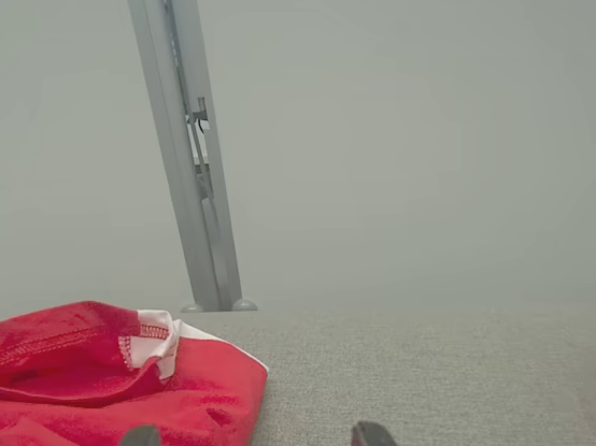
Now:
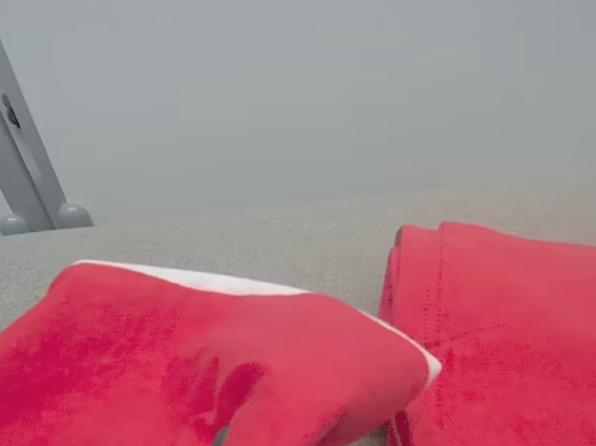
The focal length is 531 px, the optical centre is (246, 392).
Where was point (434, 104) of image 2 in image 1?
[589, 237]
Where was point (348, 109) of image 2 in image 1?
[507, 237]
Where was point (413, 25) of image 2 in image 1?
[575, 171]
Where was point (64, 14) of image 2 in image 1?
[272, 152]
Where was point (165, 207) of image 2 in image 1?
[324, 310]
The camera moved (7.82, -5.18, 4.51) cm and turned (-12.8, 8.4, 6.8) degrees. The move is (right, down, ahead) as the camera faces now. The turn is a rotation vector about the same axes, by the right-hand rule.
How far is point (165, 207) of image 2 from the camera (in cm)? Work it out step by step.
Same point in image 1: (324, 310)
Lens distortion: small
Without the rotation = (324, 310) rotated by (12.8, -8.4, -6.8) degrees = (230, 179)
Shift in x = 230 - 165 = 65 px
Pixels from centre = 230 - 246 = -16 px
Depth = (focal length * move right - pixels from centre * move ahead) / shift = (531 * 7.82 - (-16) * 4.51) / 65 = (4152.42 - (-72.16)) / 65 = 4224.58 / 65 = 65.0 cm
